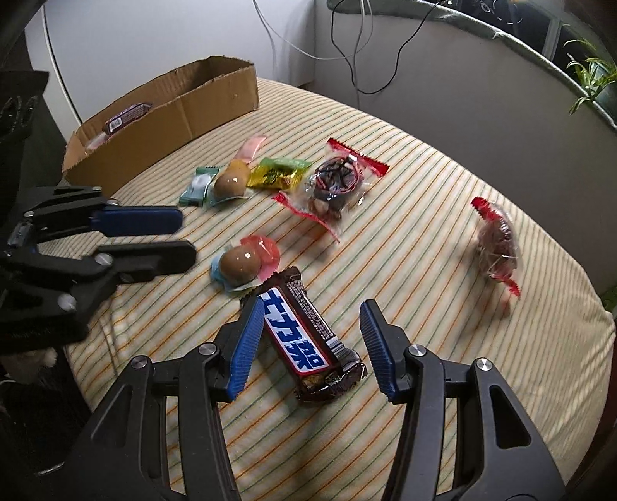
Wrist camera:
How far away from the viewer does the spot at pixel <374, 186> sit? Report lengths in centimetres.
19.6 cm
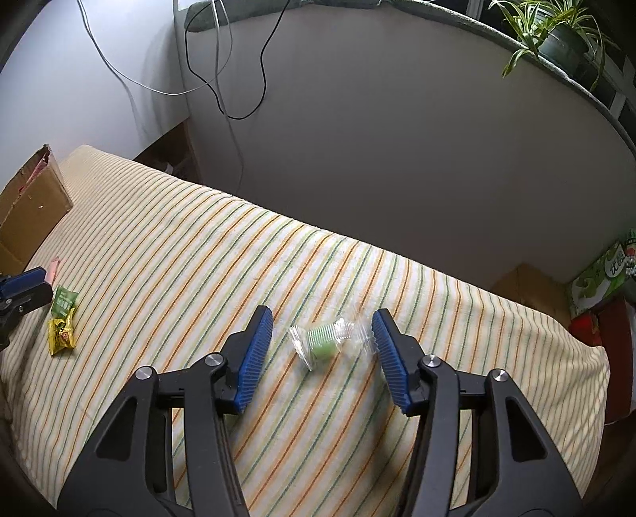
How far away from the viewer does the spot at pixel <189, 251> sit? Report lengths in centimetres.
14.5 cm
